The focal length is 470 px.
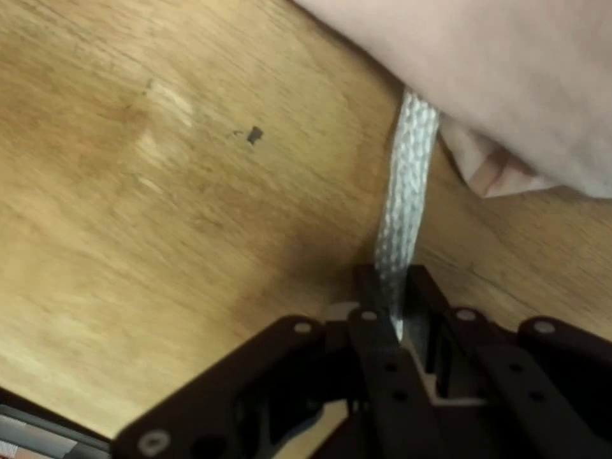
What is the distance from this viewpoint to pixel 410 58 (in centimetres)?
14.5

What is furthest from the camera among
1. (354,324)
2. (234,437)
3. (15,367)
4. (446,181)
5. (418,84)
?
(15,367)

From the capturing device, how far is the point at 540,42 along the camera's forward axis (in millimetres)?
138

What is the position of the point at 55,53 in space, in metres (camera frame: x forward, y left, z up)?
(0.161, 0.086, 0.060)

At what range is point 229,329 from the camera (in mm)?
191

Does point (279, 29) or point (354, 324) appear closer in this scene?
point (354, 324)

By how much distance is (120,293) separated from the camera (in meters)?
0.187

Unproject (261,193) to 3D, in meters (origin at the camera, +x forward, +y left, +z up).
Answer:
(0.174, 0.017, 0.013)

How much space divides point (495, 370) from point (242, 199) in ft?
0.356

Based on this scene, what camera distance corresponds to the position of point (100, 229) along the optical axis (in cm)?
17.9

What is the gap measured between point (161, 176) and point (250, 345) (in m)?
0.086

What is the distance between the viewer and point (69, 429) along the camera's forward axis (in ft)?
2.115

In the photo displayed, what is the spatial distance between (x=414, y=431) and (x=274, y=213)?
111 millimetres

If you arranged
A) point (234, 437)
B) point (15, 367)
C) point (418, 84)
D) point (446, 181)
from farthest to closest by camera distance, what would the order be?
point (15, 367)
point (446, 181)
point (418, 84)
point (234, 437)

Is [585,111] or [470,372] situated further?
[585,111]

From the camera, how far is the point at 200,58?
6.33 inches

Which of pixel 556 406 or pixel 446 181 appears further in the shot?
pixel 446 181

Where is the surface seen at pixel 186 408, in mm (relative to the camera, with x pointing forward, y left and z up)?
(91, 23, -35)

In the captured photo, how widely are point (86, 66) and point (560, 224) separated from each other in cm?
18.1

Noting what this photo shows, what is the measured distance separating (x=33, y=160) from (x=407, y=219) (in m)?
0.138

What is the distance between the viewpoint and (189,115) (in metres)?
0.166

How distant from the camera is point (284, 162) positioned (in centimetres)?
17.1

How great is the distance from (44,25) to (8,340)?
0.125 meters
